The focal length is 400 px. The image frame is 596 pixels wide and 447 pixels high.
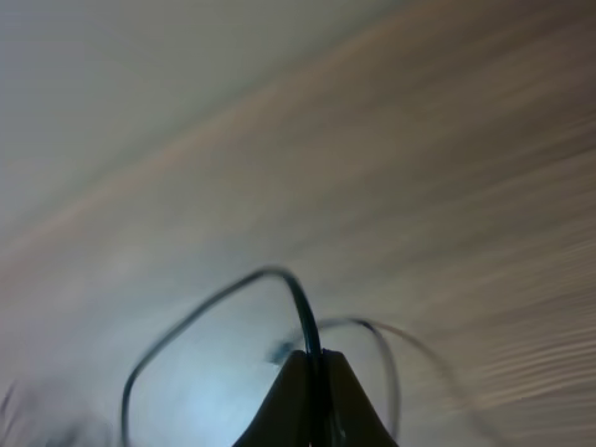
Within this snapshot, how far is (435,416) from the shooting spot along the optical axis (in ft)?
0.791

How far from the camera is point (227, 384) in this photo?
0.328 m

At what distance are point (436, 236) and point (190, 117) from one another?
1.208 ft

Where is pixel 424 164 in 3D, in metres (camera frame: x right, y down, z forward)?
(0.102, -0.048, 0.319)

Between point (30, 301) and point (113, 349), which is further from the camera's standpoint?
point (30, 301)

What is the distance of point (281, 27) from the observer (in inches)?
17.24

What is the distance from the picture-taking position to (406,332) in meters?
0.271

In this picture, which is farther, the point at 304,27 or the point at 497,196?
the point at 304,27

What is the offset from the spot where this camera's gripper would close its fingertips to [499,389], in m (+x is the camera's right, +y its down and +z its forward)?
(0.114, 0.063, 0.135)

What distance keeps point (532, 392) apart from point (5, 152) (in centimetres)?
66.2

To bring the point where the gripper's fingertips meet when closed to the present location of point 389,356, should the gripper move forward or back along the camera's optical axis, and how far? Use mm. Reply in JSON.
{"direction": "forward", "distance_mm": 176}

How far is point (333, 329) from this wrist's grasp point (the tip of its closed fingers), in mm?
211

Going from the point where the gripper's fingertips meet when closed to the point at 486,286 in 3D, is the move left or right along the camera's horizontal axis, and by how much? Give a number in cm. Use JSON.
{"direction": "right", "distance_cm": 11.8}

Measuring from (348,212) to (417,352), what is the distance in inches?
4.95

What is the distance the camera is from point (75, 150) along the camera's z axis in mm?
572

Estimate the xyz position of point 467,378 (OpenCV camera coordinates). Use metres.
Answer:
(0.104, 0.095, 0.241)

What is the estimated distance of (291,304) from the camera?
328 millimetres

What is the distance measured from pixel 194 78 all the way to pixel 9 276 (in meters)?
0.399

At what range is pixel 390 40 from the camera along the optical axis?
0.398 meters

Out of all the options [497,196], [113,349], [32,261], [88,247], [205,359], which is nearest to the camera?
[497,196]

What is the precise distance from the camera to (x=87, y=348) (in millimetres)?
437

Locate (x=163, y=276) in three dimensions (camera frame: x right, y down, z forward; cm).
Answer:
(-13.9, 5.5, 42.4)

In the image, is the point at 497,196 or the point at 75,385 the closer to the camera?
the point at 497,196

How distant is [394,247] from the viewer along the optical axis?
0.991ft

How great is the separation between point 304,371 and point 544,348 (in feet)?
0.686

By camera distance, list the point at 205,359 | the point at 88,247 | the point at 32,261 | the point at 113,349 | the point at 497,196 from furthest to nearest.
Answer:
the point at 32,261, the point at 88,247, the point at 113,349, the point at 205,359, the point at 497,196

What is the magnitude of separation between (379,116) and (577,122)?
156mm
